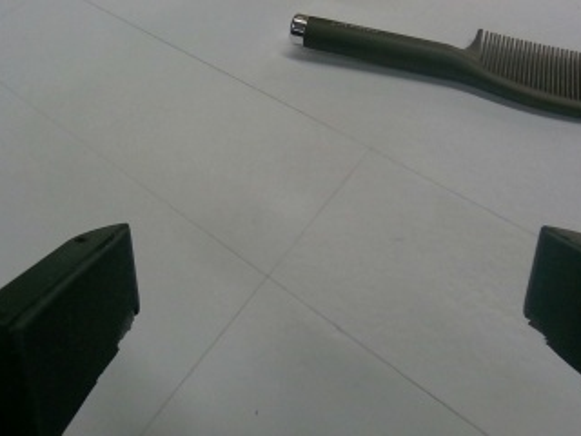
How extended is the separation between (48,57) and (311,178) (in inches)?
8.57

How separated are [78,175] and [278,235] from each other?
0.415 ft

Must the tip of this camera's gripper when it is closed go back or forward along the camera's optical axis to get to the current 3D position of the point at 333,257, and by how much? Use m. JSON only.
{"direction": "forward", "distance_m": 0.084}

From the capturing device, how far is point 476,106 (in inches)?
9.04

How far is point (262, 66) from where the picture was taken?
260 millimetres

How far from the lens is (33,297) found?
0.062 meters

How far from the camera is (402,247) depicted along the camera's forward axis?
195mm

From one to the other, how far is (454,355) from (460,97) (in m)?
0.149

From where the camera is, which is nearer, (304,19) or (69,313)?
(69,313)

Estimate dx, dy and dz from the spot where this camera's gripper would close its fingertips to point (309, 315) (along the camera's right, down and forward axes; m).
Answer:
(-0.001, 0.039, 0.073)

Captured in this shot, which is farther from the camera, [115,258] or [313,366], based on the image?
[313,366]

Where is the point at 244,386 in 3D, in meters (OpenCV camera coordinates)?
(-0.020, 0.074, 0.173)

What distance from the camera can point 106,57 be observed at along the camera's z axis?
27.7cm

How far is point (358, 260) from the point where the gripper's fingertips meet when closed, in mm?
87

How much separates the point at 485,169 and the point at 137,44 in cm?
24.5

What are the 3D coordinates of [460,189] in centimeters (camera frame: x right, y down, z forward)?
(8.9, -1.5, 20.6)

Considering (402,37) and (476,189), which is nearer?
(476,189)

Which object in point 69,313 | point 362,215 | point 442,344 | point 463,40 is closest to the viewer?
point 69,313

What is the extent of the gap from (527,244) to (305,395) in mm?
127

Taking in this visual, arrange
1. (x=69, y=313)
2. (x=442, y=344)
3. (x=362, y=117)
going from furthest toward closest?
1. (x=362, y=117)
2. (x=442, y=344)
3. (x=69, y=313)

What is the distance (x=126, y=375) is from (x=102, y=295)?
0.123m

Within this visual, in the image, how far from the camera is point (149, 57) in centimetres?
27.3

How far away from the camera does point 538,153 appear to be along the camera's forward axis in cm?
21.2

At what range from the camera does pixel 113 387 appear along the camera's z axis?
178mm

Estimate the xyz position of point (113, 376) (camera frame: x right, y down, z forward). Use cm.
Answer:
(-8.1, 7.2, 18.0)

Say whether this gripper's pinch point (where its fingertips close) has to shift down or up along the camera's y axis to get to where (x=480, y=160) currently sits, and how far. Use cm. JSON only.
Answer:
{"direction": "up", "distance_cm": 3.8}

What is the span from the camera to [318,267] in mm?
195
